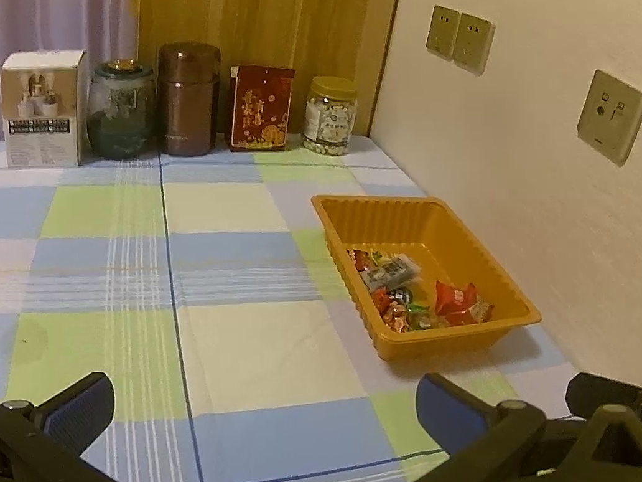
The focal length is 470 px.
the brown canister how wide
(Unit: centimeters)
=> 10.7 cm
Tell me how far into the scene the orange tray sits, measured from the camera. (Unit: centimeters)
=> 66.6 cm
